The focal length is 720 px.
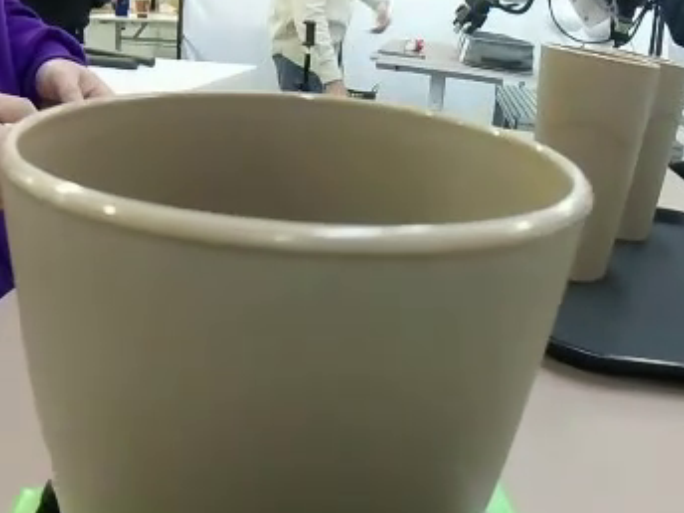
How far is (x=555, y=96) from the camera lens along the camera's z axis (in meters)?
0.451

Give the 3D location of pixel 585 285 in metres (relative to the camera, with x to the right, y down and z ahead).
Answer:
(0.171, 0.020, 0.486)

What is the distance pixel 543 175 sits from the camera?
107 mm

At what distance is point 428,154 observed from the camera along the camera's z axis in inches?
4.90

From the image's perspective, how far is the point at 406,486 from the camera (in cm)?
8.6

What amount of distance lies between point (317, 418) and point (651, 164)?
56.5cm

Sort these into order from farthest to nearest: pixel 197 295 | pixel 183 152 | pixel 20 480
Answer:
pixel 20 480, pixel 183 152, pixel 197 295

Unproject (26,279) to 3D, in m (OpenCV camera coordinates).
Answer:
(-0.036, 0.003, 0.078)

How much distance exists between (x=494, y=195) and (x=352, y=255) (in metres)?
0.056

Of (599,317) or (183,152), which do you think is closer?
(183,152)

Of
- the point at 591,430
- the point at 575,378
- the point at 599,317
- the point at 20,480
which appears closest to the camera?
the point at 20,480

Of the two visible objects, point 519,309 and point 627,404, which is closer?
point 519,309

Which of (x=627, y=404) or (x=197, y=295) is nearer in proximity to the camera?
(x=197, y=295)

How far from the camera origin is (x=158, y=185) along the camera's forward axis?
0.402 feet

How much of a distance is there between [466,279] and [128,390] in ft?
0.125

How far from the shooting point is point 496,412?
90mm

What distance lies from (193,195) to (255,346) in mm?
63

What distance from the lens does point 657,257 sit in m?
0.568

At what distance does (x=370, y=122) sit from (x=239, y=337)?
6.8 cm

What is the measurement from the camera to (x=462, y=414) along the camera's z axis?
85 millimetres

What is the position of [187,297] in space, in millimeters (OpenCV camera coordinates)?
(-15, 4, 68)

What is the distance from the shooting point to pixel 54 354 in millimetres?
79

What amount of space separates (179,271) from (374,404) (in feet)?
0.085
